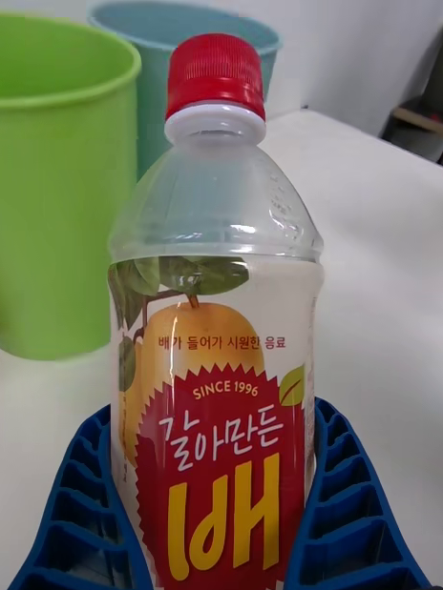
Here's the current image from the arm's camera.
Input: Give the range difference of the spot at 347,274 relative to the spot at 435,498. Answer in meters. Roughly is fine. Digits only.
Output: 0.19
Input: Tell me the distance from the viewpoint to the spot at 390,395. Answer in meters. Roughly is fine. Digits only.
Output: 0.35
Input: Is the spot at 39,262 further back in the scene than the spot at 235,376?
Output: Yes.
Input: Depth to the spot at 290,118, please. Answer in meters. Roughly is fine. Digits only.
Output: 0.89
